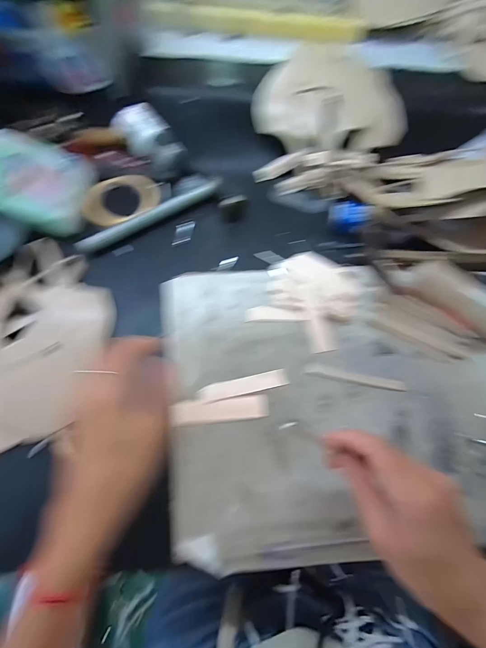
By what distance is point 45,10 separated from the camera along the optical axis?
0.348m

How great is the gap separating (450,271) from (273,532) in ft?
1.171

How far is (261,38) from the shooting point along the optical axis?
0.550 m

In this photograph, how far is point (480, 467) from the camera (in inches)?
11.85

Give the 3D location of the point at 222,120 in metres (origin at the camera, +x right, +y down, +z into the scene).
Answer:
(-0.033, -0.326, 0.479)

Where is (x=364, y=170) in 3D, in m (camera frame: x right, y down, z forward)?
(0.191, -0.243, 0.472)

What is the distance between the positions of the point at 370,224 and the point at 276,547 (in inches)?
16.21

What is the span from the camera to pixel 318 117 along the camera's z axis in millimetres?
466

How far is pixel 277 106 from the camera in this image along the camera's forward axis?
473mm

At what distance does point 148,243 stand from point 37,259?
141 mm

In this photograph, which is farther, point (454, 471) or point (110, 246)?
point (110, 246)

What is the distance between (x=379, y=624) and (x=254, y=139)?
67.5cm

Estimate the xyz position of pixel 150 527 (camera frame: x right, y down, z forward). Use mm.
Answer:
(-82, 181, 265)

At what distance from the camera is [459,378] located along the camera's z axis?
0.350 m

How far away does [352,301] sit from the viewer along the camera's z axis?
37.2 centimetres

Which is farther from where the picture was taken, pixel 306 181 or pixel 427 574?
pixel 306 181

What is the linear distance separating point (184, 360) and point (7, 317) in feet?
0.703

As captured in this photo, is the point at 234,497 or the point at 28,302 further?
the point at 28,302

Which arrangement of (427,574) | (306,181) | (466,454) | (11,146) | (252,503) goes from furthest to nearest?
(306,181) > (11,146) > (466,454) > (252,503) > (427,574)

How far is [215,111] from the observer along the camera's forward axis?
473mm

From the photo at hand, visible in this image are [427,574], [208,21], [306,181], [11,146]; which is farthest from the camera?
[208,21]

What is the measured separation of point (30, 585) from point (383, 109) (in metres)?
0.700

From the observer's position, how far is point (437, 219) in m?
0.422
